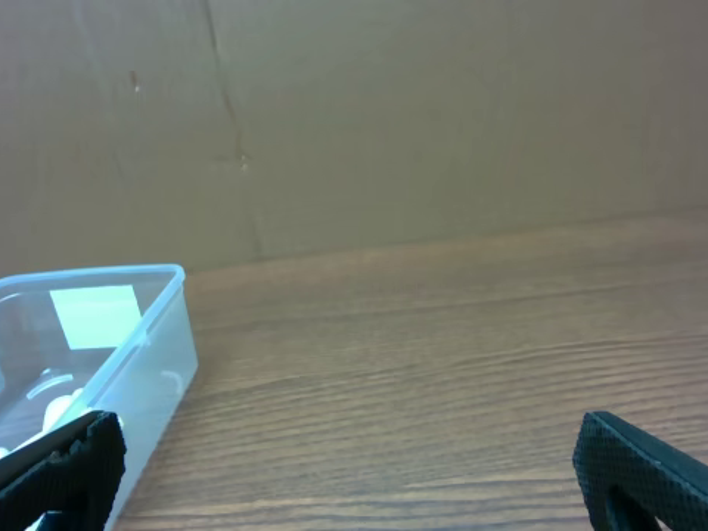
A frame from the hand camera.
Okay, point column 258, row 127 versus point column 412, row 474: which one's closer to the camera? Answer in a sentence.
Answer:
Comparing how far point column 258, row 127 and point column 412, row 474 are from the camera, the nearer is point column 412, row 474.
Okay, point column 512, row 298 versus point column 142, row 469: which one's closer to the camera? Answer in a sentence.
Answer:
Comparing how far point column 512, row 298 and point column 142, row 469 are from the camera, the nearer is point column 142, row 469.
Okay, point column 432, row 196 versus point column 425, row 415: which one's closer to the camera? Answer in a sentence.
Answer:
Comparing how far point column 432, row 196 and point column 425, row 415 are from the camera, the nearer is point column 425, row 415.
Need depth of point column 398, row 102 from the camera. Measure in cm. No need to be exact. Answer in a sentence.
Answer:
Looking through the camera, point column 398, row 102 is about 55 centimetres away.
